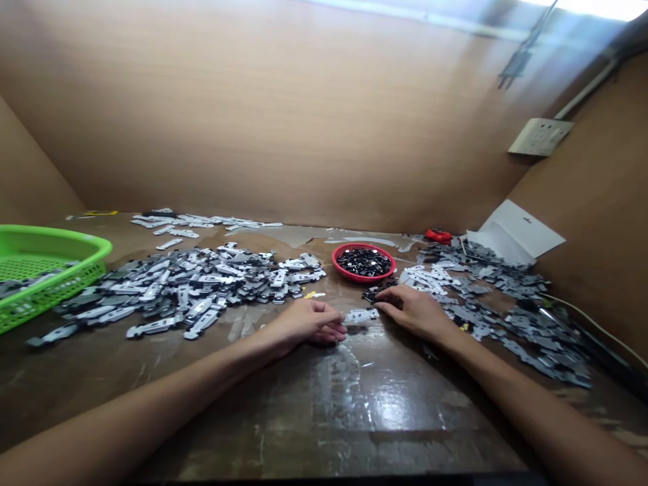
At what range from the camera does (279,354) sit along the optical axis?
0.269 metres

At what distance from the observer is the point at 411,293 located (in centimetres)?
35.1

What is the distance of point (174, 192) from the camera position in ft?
2.145

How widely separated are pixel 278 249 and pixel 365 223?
11.01 inches

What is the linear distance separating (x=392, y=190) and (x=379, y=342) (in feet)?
1.517

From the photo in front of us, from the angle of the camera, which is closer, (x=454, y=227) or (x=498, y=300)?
(x=498, y=300)

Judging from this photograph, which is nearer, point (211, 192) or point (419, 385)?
point (419, 385)

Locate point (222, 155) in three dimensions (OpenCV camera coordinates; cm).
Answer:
(-26.1, -29.8, 56.3)

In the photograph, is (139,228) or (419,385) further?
(139,228)

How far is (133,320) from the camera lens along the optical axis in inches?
13.99

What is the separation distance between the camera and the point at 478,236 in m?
0.641

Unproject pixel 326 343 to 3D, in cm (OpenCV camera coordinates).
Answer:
(0.4, 20.1, 32.7)

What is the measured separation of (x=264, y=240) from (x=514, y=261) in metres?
0.663

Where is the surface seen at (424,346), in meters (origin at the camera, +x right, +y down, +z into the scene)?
(0.160, 0.218, 0.338)

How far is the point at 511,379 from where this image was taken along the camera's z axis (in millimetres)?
255

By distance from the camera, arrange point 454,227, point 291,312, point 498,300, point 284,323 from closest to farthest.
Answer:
1. point 284,323
2. point 291,312
3. point 498,300
4. point 454,227

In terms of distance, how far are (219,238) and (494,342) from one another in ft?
2.156

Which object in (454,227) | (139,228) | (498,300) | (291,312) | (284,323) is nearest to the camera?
(284,323)

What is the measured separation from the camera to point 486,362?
26.6 centimetres

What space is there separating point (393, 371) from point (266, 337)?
0.641 ft

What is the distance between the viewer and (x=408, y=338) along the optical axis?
0.352 meters

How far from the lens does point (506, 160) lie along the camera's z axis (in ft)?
1.692

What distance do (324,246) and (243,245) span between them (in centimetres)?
20.6
